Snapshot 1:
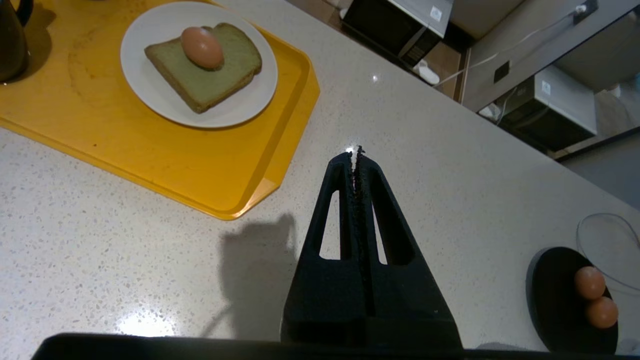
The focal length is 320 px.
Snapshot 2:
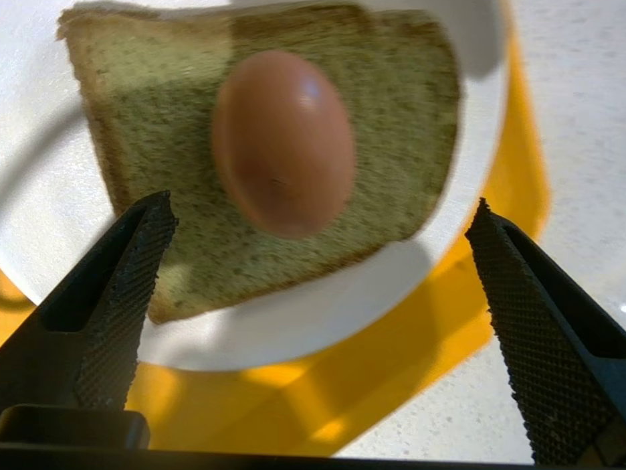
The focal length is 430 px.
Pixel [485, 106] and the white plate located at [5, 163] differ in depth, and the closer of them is the white plate located at [5, 163].
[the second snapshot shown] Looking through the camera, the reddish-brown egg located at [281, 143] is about 12 cm away.
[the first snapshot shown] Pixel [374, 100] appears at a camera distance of 55 cm.
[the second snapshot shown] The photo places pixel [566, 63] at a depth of 21 cm.
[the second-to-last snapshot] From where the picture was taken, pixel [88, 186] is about 36 cm away.
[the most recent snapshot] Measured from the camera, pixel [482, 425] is 34 cm away.
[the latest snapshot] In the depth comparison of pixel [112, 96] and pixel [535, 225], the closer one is pixel [112, 96].
